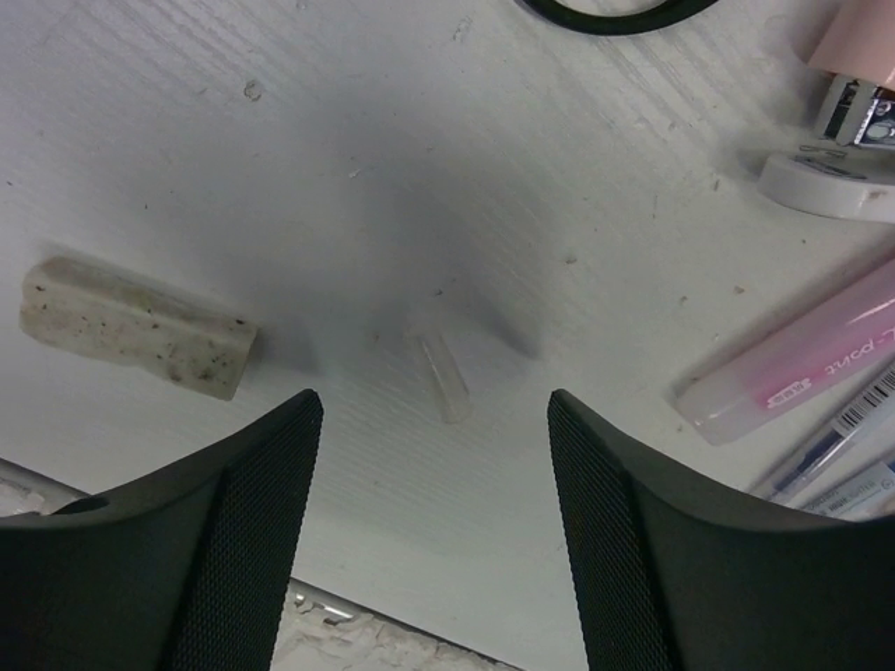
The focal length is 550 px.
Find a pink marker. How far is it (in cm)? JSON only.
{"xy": [846, 334], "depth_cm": 14.5}
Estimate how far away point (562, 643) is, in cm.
24.7
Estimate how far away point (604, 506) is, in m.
0.098
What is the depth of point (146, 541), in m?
0.066
